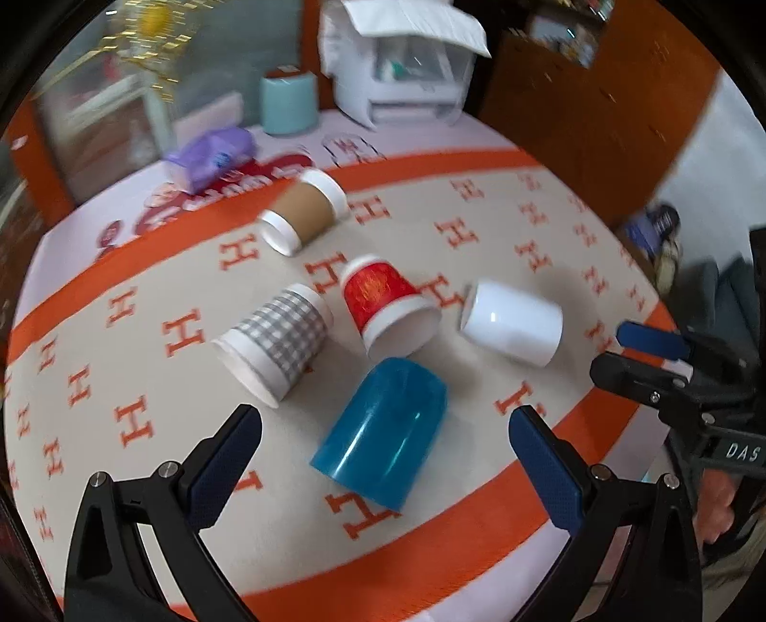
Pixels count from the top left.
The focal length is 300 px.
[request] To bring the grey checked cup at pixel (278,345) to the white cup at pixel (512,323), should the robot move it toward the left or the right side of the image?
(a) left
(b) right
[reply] (b)
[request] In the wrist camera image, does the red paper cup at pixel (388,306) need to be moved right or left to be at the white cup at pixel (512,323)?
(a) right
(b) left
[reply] (a)
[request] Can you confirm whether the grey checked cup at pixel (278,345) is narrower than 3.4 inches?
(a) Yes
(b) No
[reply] (a)
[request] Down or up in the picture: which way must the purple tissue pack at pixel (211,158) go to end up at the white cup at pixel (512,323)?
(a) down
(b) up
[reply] (a)
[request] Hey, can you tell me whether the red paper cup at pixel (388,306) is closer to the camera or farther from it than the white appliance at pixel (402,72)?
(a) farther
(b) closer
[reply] (b)
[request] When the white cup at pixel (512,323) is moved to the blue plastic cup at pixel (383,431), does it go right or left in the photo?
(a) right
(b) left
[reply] (b)
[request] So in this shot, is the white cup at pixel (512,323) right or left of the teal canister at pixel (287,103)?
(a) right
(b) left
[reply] (a)
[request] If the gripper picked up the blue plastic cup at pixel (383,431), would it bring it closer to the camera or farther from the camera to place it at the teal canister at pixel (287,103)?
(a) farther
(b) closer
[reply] (a)
